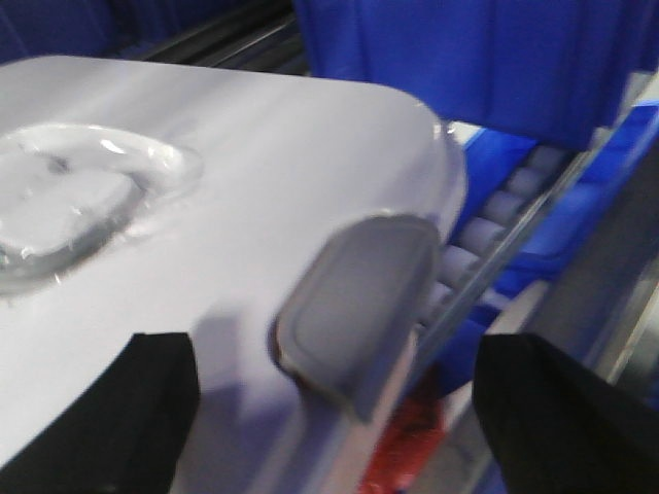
So how far away from us is pixel [558, 34] in this picture? Tell me briefly.
Answer:
0.360 metres from the camera.
Of the two, pixel [24, 318] and the lid seen at [257, 143], which one is farther back? Tell me briefly.
Answer:
The lid seen at [257, 143].
Which of these two is further from the camera: pixel [165, 346], pixel [381, 338]? Tell me briefly.
Answer:
That would be pixel [381, 338].
What depth would a depth sensor at the camera report for pixel [51, 311]? Tell me briefly.
Answer:
0.159 metres or so.
From this vantage point, how far off is pixel [561, 316]? Tell me briefly.
Answer:
Looks like 0.279 metres.
What's the distance from my viewpoint to pixel [570, 129]? Tell me briefly.
Answer:
Around 0.401 metres.
If you stretched a string from pixel [51, 311] straight to the lid seen at [257, 143], how long would it be? Tell me briefly.
Answer:
0.103 metres
